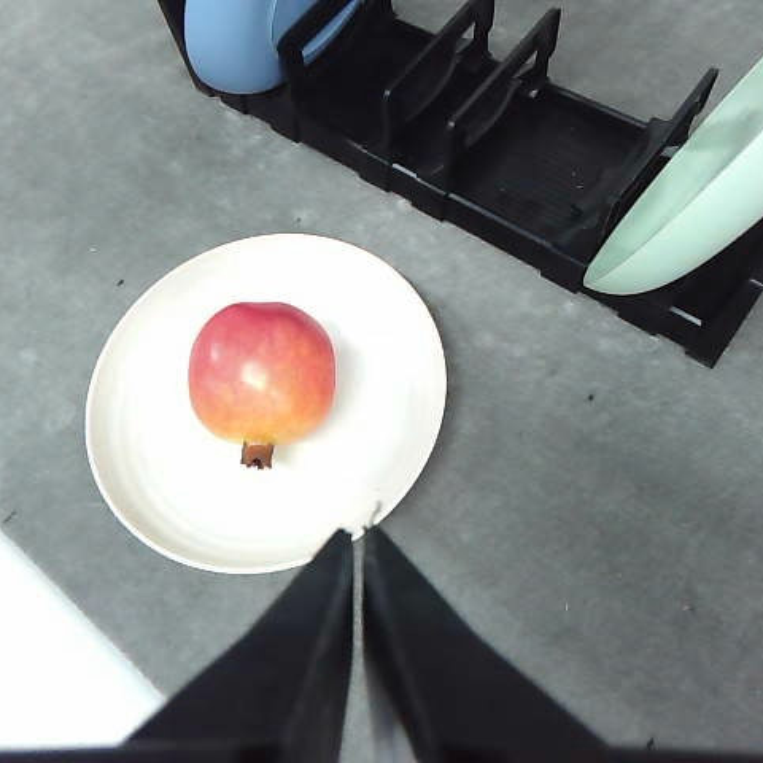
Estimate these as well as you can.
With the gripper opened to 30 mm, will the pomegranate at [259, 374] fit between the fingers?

no

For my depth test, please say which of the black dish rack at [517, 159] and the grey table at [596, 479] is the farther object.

the black dish rack

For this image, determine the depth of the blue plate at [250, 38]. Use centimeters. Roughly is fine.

41 cm

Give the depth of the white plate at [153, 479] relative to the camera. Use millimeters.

399 mm

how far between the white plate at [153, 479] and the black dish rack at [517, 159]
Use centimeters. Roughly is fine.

30 cm

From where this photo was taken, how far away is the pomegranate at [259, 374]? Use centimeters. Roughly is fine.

36 cm

